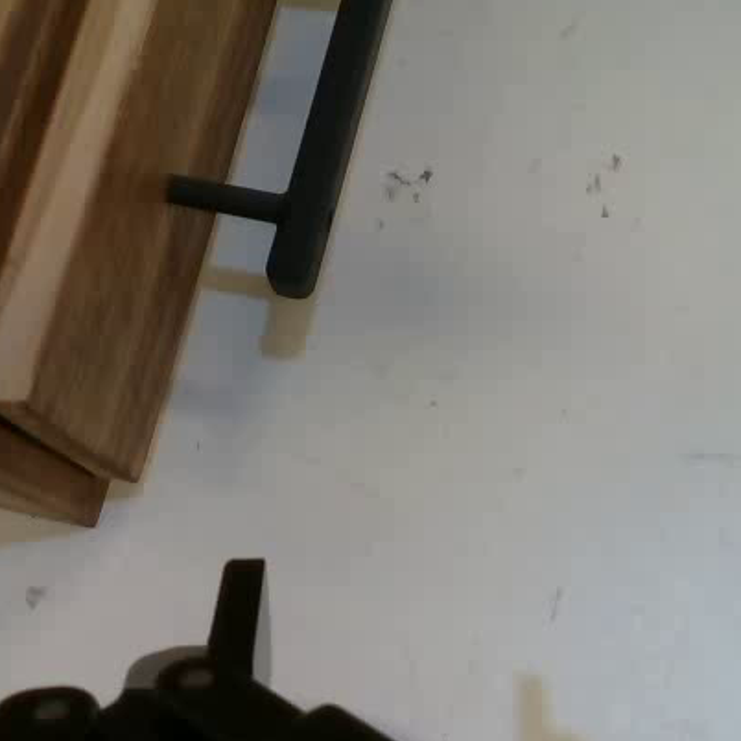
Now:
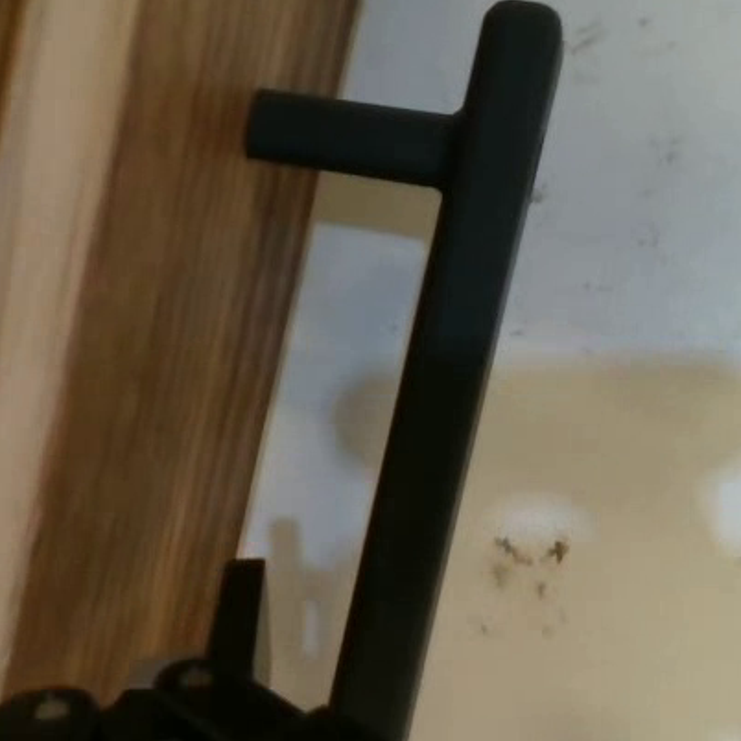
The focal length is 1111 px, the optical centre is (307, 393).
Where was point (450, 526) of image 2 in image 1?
[370, 55]
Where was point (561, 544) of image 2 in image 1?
[428, 171]
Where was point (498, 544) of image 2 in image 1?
[390, 174]
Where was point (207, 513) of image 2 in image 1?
[219, 108]
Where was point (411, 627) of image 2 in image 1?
[348, 98]
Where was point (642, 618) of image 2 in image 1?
[475, 206]
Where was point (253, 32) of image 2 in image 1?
out of view
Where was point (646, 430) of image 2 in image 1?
[478, 106]
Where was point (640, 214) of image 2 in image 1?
out of view
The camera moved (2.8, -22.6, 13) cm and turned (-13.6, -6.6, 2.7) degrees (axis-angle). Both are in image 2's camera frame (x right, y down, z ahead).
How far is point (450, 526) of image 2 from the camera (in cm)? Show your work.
In image 1: (370, 55)
Lens distortion: small
With the camera's turn undone = (370, 55) rotated by (13.6, 6.6, -2.7) degrees = (490, -276)
Disparity in y = -276 − 526 = -802 px
Pixels from centre = -276 − 393 = -669 px
Depth = (focal length × move down − pixels from centre × move ahead) / disparity = (1111 × (-22.6) − (-669) × 13) / (-802) = (-25108.6 − (-8697)) / (-802) = -16411.6 / (-802) = 20.5 cm
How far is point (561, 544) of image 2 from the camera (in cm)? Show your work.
In image 1: (428, 171)
Lens distortion: small
With the camera's turn undone = (428, 171) rotated by (13.6, 6.6, -2.7) degrees = (558, -140)
Disparity in y = -140 − 544 = -684 px
Pixels from centre = -140 − 393 = -533 px
Depth = (focal length × move down − pixels from centre × move ahead) / disparity = (1111 × (-22.6) − (-533) × 13) / (-684) = (-25108.6 − (-6929)) / (-684) = -18179.6 / (-684) = 26.6 cm
